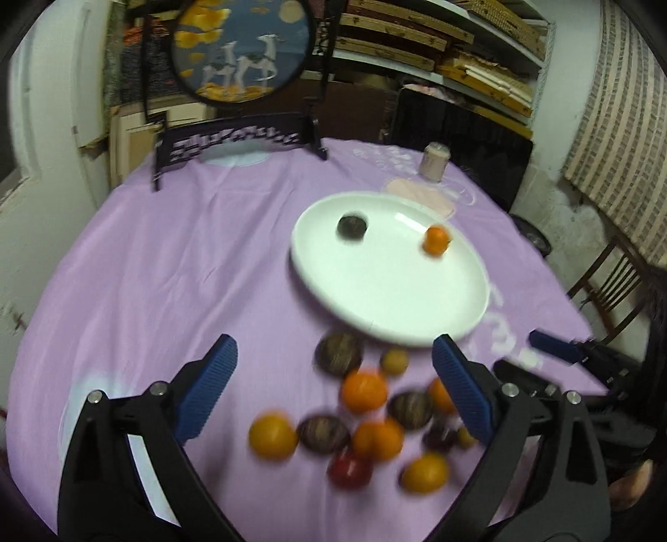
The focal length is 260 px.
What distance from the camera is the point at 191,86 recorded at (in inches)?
13.25

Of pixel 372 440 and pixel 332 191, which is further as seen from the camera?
pixel 332 191

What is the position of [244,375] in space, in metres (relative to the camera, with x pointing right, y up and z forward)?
(-0.075, -0.094, 0.194)

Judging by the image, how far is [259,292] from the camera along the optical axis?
25.7 cm

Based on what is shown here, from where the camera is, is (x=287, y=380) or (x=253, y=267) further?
(x=253, y=267)

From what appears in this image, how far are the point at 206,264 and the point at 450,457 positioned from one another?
32.4 centimetres

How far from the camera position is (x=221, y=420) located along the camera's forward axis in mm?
161

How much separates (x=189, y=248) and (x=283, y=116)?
38.8cm

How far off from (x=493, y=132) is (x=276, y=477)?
1.63 meters

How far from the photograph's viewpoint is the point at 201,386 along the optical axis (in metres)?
0.08

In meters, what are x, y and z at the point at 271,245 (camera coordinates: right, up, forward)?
(-0.077, 0.024, 0.309)

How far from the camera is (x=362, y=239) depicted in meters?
0.35

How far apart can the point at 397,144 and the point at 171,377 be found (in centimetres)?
128.7

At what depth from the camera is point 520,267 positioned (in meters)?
0.38

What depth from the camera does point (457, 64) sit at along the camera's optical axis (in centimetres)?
92.9

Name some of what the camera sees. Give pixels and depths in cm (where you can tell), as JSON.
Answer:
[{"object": "black stand", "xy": [242, 46]}, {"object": "pale can", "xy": [434, 163], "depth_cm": 55.0}, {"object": "dark brown fruit", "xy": [352, 227], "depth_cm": 33.0}, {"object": "white plate", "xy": [388, 309], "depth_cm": 26.9}, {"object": "small orange", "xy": [437, 240], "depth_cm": 33.8}, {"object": "red fruit", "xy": [349, 470], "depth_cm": 13.5}]

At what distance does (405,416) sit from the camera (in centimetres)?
17.5

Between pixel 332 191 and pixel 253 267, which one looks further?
pixel 332 191
